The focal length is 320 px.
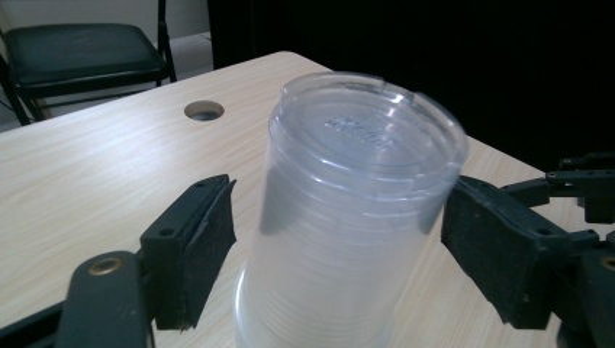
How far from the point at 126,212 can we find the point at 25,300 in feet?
0.286

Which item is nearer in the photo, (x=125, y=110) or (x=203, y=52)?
(x=125, y=110)

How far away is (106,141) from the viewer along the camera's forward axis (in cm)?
33.4

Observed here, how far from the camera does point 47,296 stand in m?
0.211

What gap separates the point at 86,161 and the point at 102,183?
0.126 ft

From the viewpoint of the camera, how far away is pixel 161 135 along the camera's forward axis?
13.94 inches

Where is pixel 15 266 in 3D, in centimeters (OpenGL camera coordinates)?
(-20.8, -6.6, -22.3)

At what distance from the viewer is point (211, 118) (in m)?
0.392

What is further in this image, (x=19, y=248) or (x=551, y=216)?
(x=551, y=216)

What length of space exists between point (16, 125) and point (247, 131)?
1234 millimetres

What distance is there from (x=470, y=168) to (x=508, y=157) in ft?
0.258

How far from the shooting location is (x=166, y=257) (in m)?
0.066

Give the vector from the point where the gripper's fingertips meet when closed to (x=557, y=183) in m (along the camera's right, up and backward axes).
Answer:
(0.186, -0.001, -0.131)

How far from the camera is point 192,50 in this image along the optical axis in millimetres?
1653

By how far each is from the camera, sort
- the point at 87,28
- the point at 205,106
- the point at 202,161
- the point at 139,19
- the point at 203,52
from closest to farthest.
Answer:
the point at 202,161 → the point at 205,106 → the point at 87,28 → the point at 139,19 → the point at 203,52

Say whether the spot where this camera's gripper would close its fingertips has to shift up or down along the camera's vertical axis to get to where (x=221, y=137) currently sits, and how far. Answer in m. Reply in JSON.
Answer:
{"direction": "up", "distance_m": 0.049}

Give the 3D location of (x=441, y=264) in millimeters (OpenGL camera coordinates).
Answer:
(120, -81, -278)

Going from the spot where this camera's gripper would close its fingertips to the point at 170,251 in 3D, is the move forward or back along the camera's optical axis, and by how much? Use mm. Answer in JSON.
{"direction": "back", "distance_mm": 47}

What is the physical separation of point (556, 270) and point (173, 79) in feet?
3.710

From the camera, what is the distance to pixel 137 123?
36.2cm

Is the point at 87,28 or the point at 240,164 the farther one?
the point at 87,28

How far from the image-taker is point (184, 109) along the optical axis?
39.8 centimetres

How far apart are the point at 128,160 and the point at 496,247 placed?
0.334 meters

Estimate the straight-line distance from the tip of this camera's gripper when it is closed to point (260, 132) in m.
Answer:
0.285

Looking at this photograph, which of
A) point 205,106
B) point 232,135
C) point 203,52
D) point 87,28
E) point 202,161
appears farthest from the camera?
point 203,52

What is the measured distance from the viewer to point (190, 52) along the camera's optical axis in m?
1.645

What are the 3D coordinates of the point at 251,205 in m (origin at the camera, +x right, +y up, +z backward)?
(-0.052, -0.030, -0.298)
